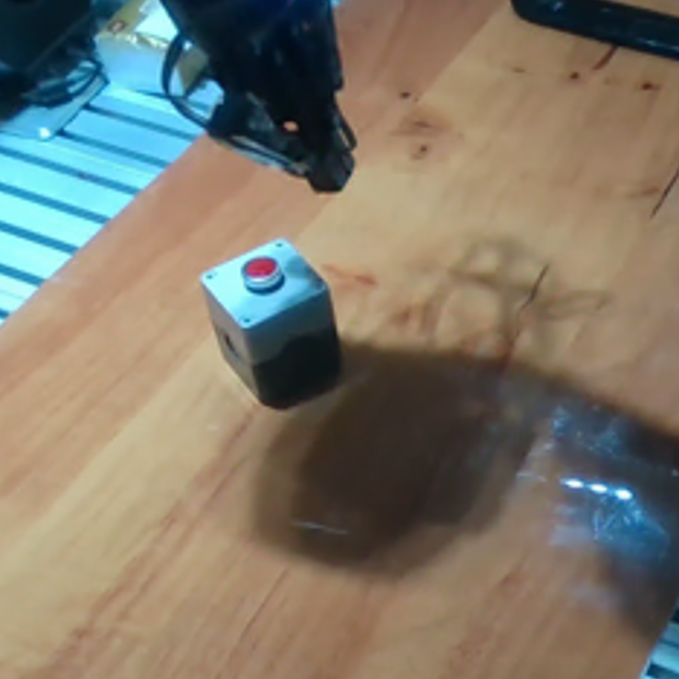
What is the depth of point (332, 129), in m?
0.830
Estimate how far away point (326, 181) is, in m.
0.835
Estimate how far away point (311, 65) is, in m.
0.798
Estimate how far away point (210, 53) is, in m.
0.748
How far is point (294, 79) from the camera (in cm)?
78.4
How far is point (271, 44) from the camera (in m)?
0.772
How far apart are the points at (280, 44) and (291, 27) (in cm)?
1.2
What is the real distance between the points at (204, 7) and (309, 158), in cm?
12.1
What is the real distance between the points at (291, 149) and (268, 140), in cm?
2.2
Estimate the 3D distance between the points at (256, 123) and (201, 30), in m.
0.058
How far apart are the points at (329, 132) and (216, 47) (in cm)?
10.7
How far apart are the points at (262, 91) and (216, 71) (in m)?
0.028
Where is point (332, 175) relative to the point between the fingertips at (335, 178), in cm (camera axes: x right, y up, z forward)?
0.1, -0.2, -2.0
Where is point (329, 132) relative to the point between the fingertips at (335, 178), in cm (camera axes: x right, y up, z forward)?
-0.1, 2.4, -2.3
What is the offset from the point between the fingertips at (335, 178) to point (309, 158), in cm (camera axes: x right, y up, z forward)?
-1.2, 0.5, -3.6
